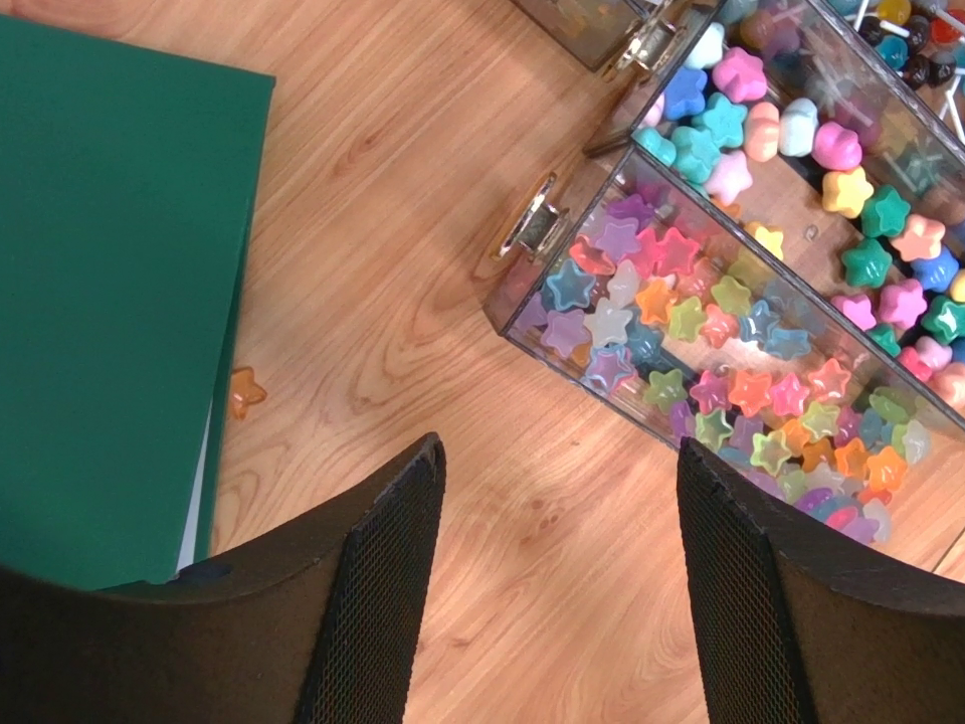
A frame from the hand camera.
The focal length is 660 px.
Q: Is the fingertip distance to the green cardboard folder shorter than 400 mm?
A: yes
